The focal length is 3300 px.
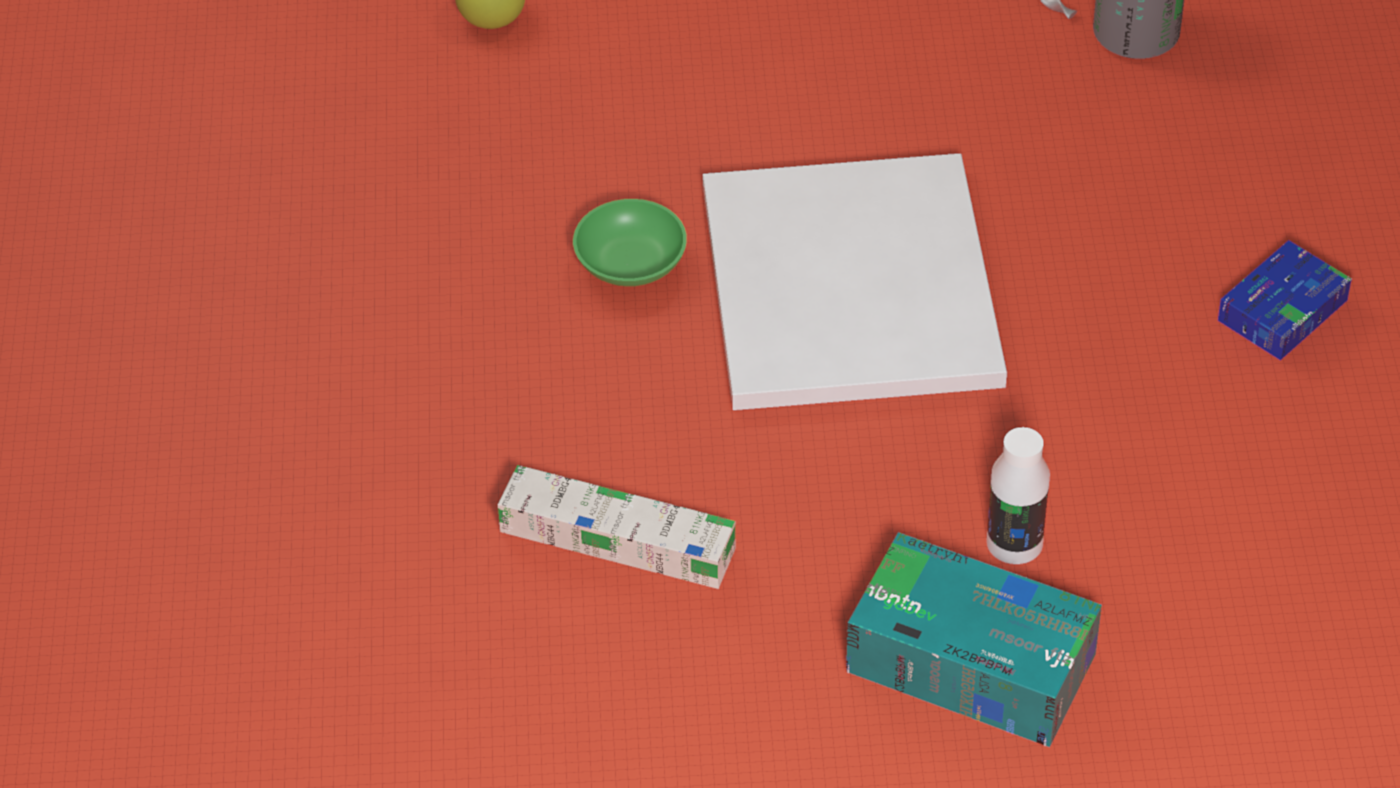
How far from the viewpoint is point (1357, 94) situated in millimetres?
2980

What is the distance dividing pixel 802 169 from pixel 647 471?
35.3 cm

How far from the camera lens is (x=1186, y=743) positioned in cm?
251.7

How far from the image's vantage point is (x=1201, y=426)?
8.941 ft

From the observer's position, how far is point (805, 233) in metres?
2.849

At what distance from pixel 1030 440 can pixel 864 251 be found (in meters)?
0.339

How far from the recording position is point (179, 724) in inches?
100.18

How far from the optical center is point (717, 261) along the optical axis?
282.9 cm

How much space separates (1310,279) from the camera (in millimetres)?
2793

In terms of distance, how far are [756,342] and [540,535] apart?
263 millimetres

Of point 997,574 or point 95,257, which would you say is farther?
point 95,257

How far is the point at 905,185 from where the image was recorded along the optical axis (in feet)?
9.466

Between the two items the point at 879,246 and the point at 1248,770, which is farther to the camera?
the point at 879,246

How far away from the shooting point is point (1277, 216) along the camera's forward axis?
2.881m

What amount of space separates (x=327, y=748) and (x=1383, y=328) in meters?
0.960

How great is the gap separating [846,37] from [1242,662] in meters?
0.771

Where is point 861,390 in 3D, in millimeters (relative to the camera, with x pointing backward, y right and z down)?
(-2741, 134, -3)

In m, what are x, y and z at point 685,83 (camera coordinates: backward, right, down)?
(-3.004, -0.013, -0.282)

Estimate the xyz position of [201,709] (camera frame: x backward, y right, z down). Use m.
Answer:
(-2.554, -0.385, 0.244)

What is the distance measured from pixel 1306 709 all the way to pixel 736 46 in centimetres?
86.7
